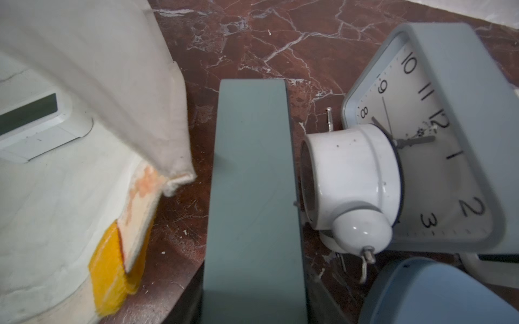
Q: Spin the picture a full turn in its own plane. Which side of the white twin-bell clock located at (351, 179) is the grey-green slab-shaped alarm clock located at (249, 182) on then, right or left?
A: left
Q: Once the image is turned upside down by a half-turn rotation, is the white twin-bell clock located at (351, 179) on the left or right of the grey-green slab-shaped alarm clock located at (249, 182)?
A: left
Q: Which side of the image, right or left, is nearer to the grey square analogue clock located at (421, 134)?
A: right
